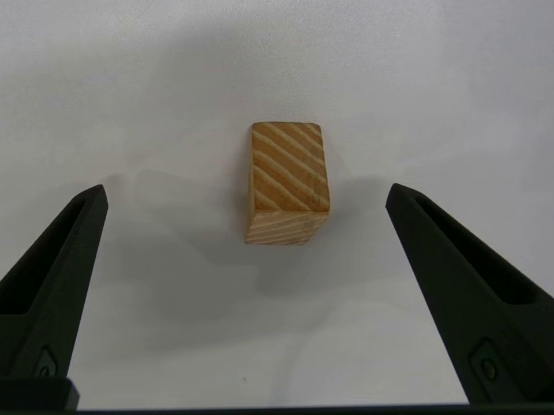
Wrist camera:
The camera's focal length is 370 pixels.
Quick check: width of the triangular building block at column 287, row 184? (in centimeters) roughly 2.6 cm
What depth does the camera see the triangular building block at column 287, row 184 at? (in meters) roughly 0.121 m
